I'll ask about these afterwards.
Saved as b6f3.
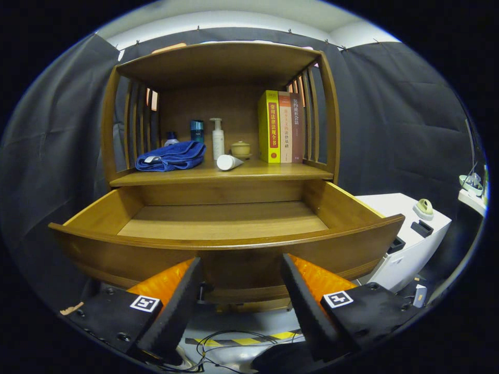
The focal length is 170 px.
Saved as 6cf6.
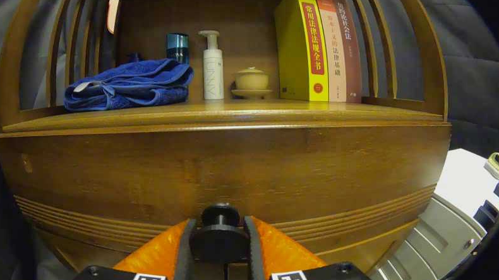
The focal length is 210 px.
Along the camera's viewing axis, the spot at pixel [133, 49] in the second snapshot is 435 mm out.
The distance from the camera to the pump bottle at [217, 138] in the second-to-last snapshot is 601 mm.
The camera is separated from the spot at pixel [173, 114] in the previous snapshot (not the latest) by 583 mm.
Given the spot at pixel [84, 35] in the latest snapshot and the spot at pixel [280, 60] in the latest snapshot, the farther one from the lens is the spot at pixel [280, 60] in the latest snapshot.
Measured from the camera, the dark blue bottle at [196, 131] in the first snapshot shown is 578 mm away.
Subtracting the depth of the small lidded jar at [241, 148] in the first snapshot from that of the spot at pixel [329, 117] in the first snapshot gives -247 mm.
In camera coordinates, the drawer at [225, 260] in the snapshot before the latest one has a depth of 139 mm.
